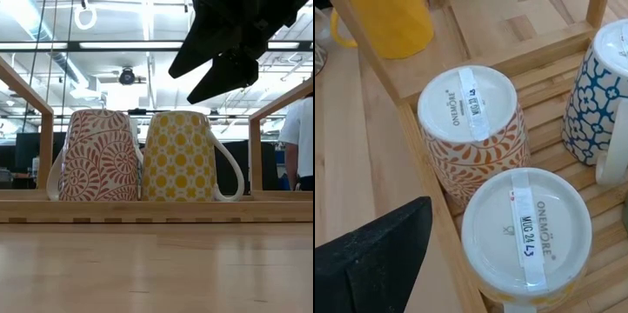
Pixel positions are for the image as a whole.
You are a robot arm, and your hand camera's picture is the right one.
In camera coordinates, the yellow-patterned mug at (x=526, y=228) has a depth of 135 millimetres.
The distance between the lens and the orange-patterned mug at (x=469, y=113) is 179 millimetres.
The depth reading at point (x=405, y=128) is 296 millimetres.
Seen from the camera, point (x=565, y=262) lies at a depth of 124 millimetres.
